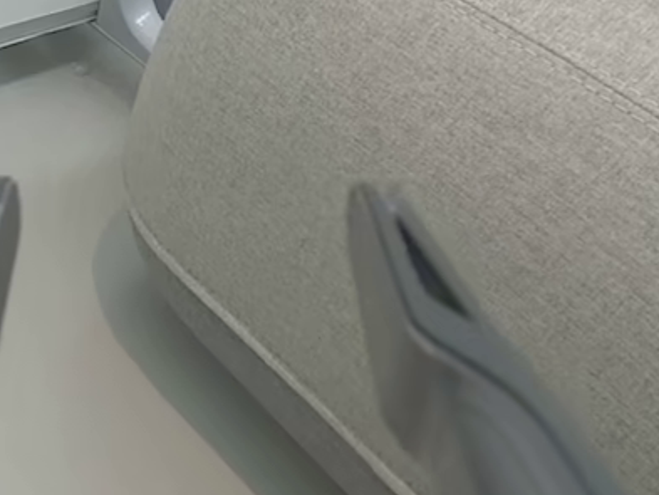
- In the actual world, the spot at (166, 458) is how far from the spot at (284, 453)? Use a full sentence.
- A straight line from the spot at (166, 458) to the spot at (284, 453) would be 8.4 cm long.
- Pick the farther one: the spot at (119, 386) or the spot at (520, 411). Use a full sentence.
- Between the spot at (520, 411) and the spot at (119, 386), the one that lies farther from the camera is the spot at (119, 386).
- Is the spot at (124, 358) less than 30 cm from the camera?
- no
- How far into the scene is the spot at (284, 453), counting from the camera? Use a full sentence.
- The spot at (284, 453) has a depth from the camera of 57.0 cm.
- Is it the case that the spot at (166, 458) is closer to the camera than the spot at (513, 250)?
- no
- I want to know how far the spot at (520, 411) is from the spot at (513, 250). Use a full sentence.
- The estimated distance from the spot at (513, 250) to the spot at (520, 411) is 26.9 cm.
